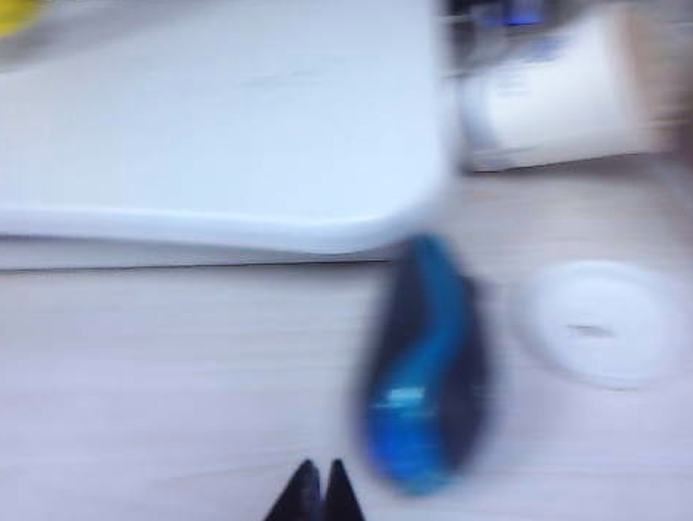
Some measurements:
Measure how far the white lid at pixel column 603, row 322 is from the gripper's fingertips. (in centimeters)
~21 centimeters.
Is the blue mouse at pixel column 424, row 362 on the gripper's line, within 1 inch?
No.
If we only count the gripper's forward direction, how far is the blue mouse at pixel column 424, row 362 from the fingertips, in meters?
~0.09 meters.
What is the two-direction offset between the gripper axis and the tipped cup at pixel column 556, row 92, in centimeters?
8 centimeters to the right, then 4 centimeters down.
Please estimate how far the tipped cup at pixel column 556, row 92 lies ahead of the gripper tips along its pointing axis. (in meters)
~0.23 meters.
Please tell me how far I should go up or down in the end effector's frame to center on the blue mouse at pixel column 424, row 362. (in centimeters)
7 centimeters down.
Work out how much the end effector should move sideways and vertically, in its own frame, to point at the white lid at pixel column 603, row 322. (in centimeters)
10 centimeters to the right, then 11 centimeters down.
